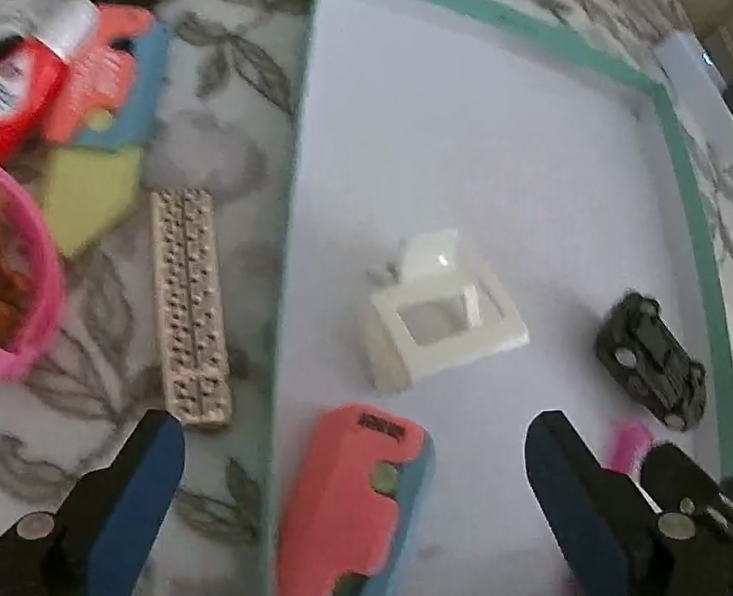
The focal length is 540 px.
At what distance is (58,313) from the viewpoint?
0.494 ft

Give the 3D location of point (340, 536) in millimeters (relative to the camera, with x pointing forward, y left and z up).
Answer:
(148, 7, -71)

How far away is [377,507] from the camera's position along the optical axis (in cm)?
15.5

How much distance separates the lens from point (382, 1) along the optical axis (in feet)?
0.799

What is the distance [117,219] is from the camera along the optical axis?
0.573ft

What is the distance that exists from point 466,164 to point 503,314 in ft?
0.276

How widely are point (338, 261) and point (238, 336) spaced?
46 mm

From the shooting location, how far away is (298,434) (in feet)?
0.570

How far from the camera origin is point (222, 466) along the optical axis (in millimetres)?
164

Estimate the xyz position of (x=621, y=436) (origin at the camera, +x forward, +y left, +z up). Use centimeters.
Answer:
(22.1, -11.7, -6.4)

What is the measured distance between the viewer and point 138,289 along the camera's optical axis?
0.561ft

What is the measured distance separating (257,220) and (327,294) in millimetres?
38

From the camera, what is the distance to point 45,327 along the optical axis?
14.6 cm

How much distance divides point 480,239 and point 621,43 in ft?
0.826

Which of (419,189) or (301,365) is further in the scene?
(419,189)

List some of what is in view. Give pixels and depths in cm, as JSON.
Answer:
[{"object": "upturned black toy car", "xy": [650, 359], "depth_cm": 20.9}, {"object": "white plastic clip", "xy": [441, 324], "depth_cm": 18.2}, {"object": "coral card", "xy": [102, 71], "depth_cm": 16.7}, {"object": "red tube", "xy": [23, 89], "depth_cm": 14.8}, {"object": "coral-and-blue case", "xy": [354, 516], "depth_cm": 15.1}, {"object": "perforated strip", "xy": [191, 307], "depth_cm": 16.5}]

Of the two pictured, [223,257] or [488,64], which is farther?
[488,64]

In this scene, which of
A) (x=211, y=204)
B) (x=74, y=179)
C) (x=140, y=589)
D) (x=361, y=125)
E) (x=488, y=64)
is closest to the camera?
(x=140, y=589)
